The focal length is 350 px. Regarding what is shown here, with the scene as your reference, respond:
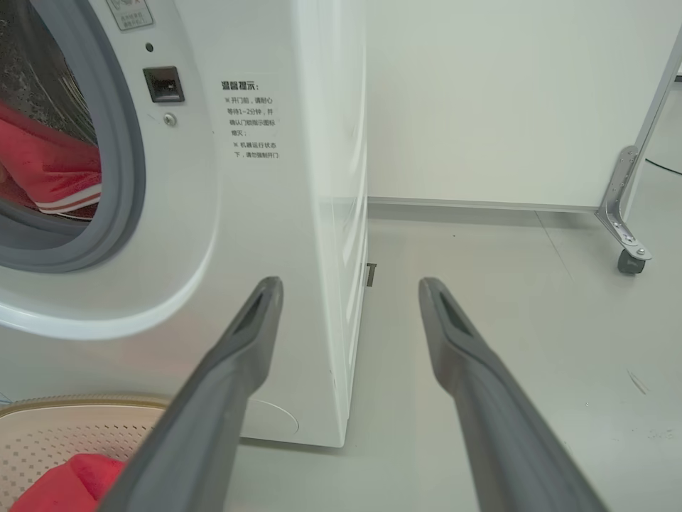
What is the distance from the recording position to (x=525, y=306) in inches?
26.28

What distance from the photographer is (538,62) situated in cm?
64.4

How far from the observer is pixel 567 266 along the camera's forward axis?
2.494ft

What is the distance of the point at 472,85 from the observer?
2.251 feet

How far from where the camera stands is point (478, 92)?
693mm

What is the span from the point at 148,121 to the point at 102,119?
0.030m

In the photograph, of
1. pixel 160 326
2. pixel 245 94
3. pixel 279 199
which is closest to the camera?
pixel 245 94

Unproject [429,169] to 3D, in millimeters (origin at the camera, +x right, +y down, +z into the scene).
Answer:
(204, -200, 813)

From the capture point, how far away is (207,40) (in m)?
0.172

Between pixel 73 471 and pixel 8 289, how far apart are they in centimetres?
20.1

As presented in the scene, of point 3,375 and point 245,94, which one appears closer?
point 245,94

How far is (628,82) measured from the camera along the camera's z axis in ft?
2.107

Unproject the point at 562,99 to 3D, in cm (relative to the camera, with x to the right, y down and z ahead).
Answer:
(43.2, -30.6, 67.8)

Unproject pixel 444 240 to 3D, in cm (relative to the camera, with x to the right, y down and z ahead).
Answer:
(24.9, -3.7, 85.2)

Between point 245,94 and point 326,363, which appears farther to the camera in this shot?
point 326,363

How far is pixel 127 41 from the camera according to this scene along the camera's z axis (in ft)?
0.626

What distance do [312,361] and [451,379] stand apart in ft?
0.857

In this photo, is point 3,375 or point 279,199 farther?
point 3,375

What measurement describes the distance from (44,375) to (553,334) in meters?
0.757

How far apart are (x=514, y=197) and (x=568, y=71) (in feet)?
0.908

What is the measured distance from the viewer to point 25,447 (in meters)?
0.388

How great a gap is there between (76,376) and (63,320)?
87 millimetres

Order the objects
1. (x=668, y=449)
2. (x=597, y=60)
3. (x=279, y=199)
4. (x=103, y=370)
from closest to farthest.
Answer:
1. (x=279, y=199)
2. (x=103, y=370)
3. (x=668, y=449)
4. (x=597, y=60)
